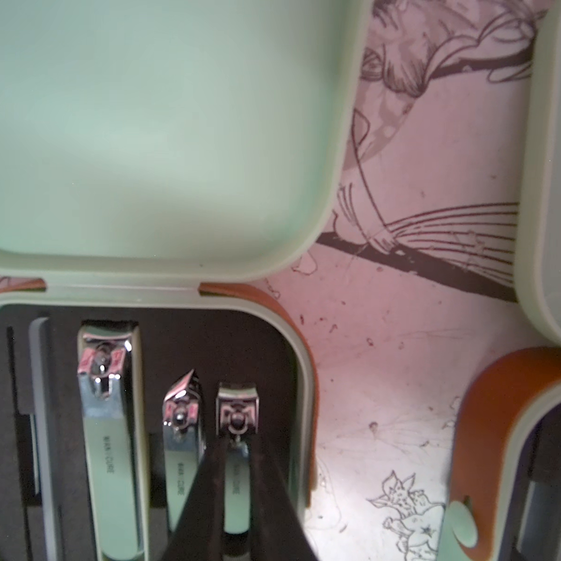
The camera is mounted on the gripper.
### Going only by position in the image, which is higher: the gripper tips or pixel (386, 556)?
the gripper tips

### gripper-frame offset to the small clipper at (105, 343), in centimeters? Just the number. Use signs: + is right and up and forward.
(-3.9, 3.0, 1.0)

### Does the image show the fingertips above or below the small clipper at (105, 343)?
below

